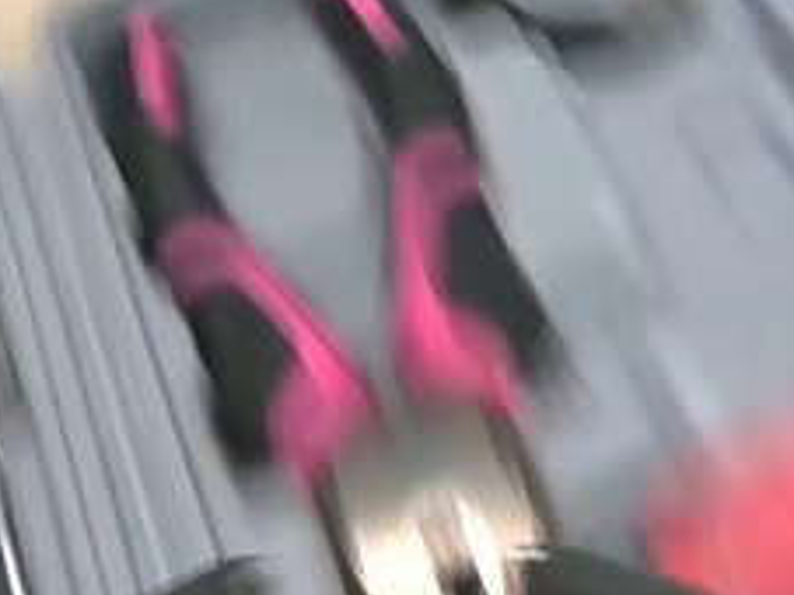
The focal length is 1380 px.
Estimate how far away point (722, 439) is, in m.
0.19
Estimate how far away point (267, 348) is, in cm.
20.3
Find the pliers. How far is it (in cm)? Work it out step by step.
Location: (431, 495)
Endpoints: (218, 436), (538, 304)
Apparent size = √((538 - 218)² + (436 - 304)²) = 346 px
Physical size ≈ 5.2 cm
Depth = focal length · physical size / apparent size = 1380 · 5.2 / 346 = 20.7 cm
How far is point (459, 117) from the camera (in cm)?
23.0
